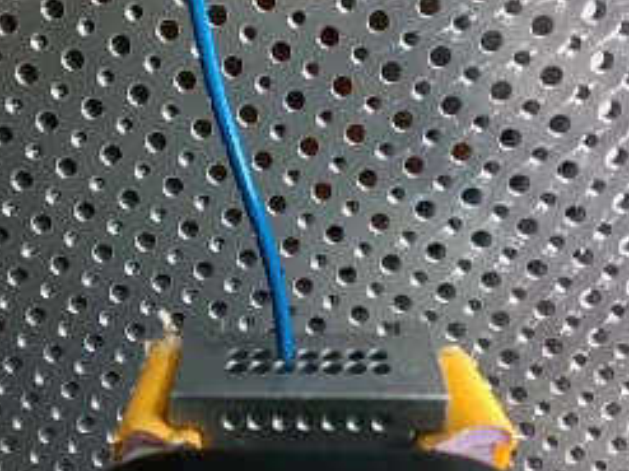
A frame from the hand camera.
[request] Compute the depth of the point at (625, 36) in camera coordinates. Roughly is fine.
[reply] about 31 cm
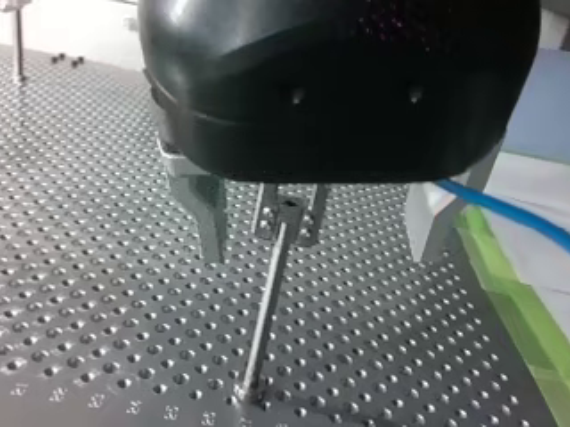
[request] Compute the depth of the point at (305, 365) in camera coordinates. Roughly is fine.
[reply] about 34 cm
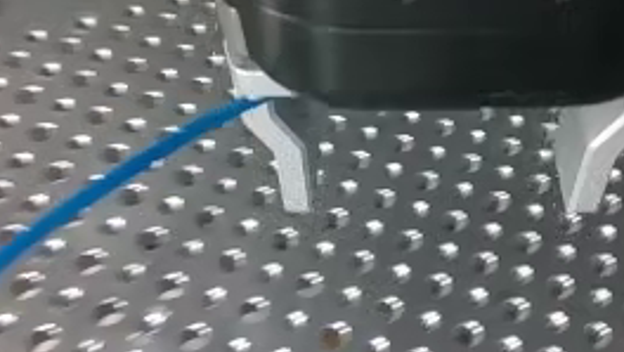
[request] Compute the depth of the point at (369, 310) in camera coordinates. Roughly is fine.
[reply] about 24 cm
